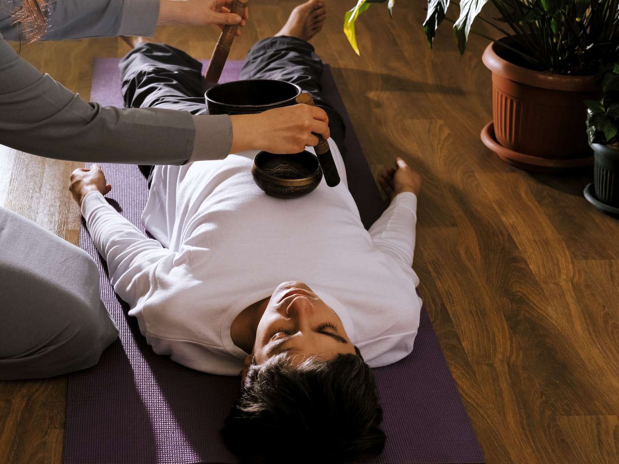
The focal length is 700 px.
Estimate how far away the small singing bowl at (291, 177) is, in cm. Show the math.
Opposite edges: (251, 174), (323, 174)
Real size ≈ 14.8 cm
Size in the image = 323 - 251 = 72 px
Depth = focal length · real size / size in the image = 700 · 14.8 / 72 = 143.9 cm
